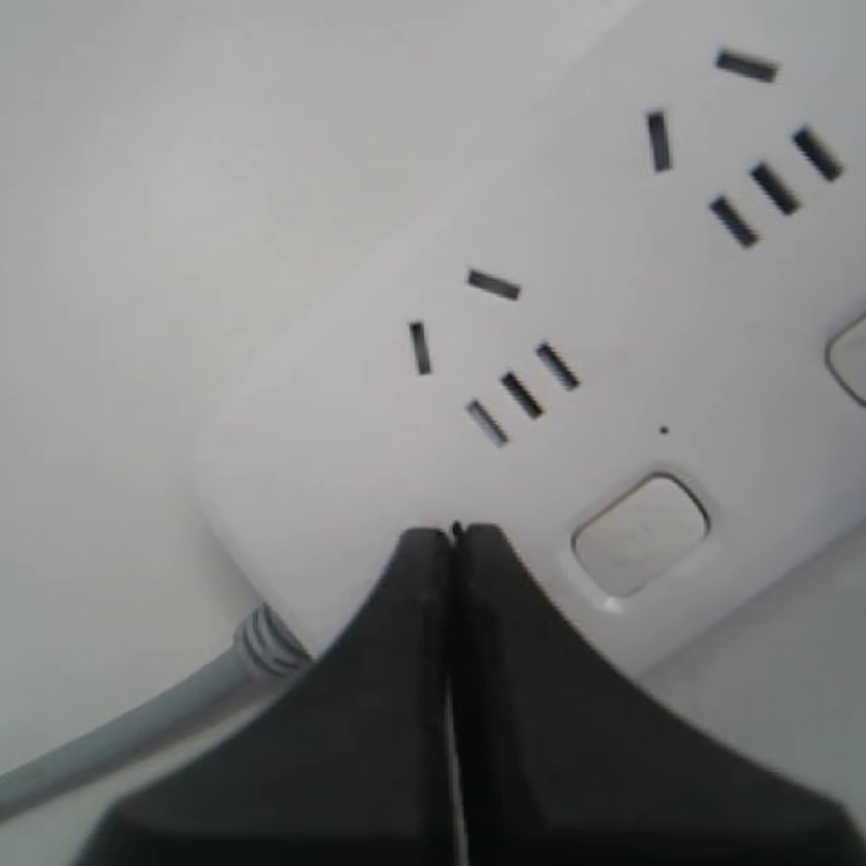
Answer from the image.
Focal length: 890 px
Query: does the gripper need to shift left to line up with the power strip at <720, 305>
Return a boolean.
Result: False
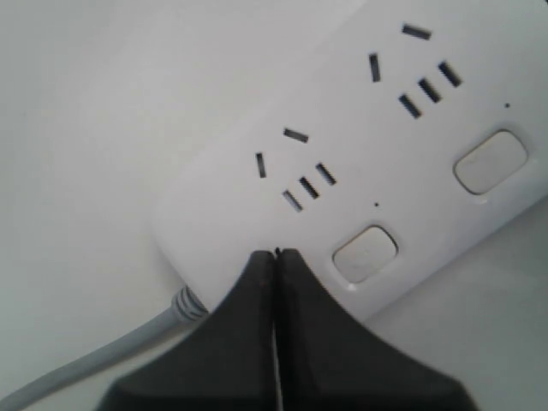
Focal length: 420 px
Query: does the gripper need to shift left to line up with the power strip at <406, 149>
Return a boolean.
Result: False
